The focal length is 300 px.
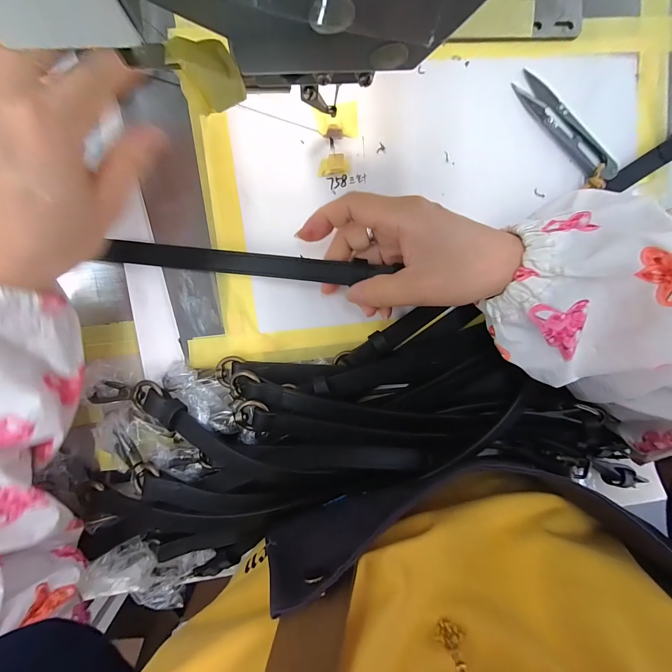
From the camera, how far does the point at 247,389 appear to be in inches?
7.96

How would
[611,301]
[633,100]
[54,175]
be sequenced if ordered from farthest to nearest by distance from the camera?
[633,100]
[611,301]
[54,175]

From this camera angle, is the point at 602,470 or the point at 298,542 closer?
the point at 298,542

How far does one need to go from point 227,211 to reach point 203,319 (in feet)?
0.259

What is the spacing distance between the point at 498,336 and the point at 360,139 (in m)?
0.170

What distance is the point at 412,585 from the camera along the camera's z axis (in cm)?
15.7

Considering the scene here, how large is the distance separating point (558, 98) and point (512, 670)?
13.78 inches

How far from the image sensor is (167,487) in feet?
0.649

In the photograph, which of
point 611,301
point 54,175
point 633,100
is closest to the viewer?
point 54,175

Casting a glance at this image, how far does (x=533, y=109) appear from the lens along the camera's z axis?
0.743 ft

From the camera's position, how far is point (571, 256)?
0.501 ft

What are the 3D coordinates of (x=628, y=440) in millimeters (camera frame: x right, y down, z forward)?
(198, 70, 203)

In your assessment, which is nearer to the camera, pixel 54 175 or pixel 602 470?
pixel 54 175

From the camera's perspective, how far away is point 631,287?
151 millimetres

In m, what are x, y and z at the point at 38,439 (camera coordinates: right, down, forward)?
(-0.157, 0.054, 0.158)

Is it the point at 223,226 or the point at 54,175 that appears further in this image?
the point at 223,226

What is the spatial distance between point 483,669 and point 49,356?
245 millimetres

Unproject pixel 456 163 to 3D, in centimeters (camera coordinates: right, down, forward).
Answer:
(9.2, -13.1, 22.7)

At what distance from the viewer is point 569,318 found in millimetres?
159

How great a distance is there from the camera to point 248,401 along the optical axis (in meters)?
0.205

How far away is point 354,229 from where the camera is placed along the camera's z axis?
0.638 ft

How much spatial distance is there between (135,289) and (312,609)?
0.218m

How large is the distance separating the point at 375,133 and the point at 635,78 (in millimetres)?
212
